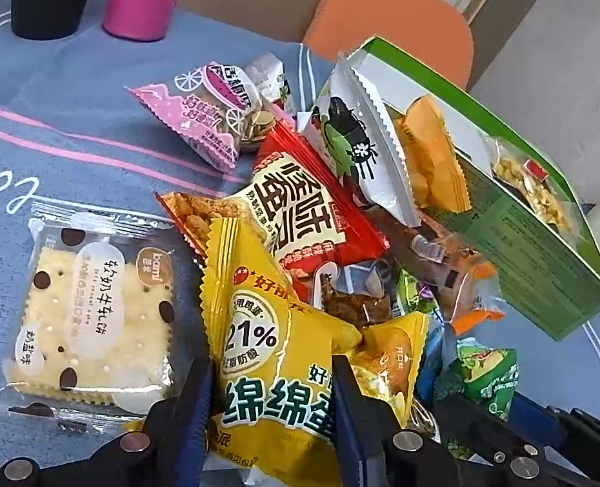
- pixel of the cracker packet: 95,320
- Distance (point 44,188, point 382,260) (cm): 17.2
- greater camera distance (point 357,91, point 6,446): point 357,91
- yellow cake packet in view: yes
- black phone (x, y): black phone not visible
